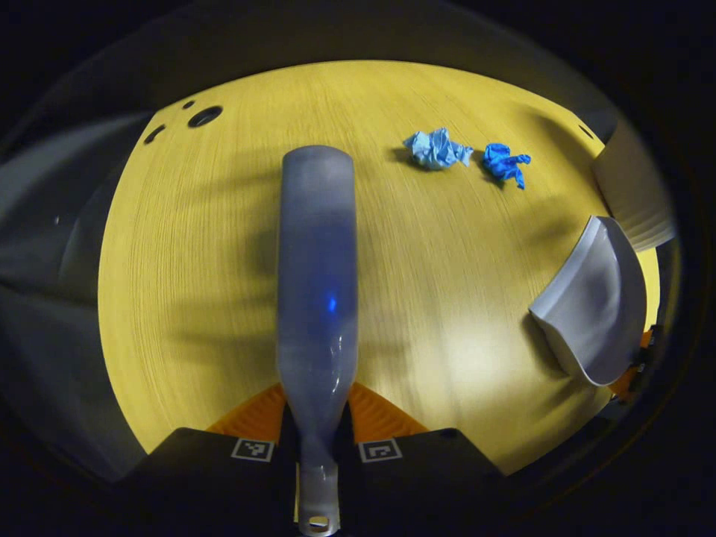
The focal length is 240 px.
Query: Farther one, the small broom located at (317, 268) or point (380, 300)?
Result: point (380, 300)
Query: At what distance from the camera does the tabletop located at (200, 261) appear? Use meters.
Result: 0.16
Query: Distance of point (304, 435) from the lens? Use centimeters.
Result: 8
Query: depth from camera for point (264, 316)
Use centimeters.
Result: 16
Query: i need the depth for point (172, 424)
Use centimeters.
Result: 12
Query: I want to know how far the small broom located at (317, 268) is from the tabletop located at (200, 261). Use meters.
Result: 0.12
